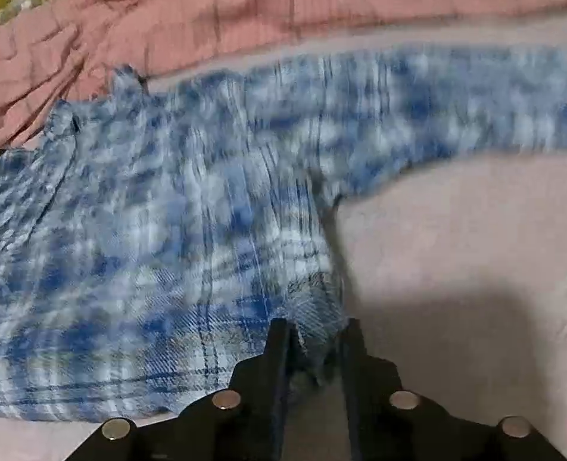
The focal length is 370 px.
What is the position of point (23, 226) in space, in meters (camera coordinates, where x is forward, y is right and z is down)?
(0.298, -0.261, -0.005)

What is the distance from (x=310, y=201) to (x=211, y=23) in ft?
1.345

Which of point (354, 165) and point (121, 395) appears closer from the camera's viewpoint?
point (121, 395)

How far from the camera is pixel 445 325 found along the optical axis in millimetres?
133

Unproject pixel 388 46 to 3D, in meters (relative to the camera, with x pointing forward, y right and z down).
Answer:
(0.375, 0.117, -0.215)

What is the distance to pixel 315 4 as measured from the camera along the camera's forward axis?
433 mm

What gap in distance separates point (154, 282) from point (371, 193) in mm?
128

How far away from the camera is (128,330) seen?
16.3 centimetres

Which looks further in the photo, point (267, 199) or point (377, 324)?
point (267, 199)

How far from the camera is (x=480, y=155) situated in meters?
0.201

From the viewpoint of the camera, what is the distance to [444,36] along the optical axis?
0.370 meters

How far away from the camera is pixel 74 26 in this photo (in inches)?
22.00

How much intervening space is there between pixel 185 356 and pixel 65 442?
81 mm

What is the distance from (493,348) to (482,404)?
0.024 metres

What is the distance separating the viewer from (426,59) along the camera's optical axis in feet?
1.046

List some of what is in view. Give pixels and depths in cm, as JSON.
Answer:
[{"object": "shirt", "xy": [139, 239], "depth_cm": 22.5}]

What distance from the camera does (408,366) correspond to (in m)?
0.126
